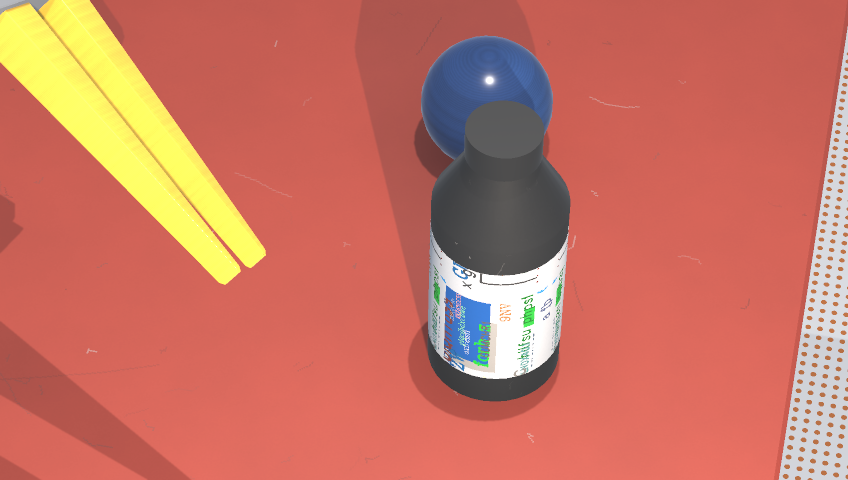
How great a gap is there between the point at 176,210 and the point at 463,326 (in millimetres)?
161

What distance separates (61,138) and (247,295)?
12.2 cm

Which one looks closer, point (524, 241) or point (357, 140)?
point (524, 241)

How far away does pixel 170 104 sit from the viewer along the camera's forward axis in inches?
52.09

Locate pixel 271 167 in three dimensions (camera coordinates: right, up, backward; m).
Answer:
(-0.066, 0.031, -1.299)

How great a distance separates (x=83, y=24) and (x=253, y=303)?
0.188m

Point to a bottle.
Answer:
[497, 258]

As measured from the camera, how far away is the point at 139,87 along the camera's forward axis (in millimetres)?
1107

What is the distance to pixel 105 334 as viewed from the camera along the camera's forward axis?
1237mm

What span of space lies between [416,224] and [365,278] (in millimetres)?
37

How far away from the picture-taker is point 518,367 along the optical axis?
120.3 centimetres

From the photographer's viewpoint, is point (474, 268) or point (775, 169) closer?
point (474, 268)

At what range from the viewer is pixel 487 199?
3.742ft

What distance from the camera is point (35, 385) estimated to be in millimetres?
1219

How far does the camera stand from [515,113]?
1.140 meters

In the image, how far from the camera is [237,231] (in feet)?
3.616

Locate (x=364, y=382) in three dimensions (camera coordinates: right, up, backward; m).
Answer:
(-0.024, -0.058, -1.223)
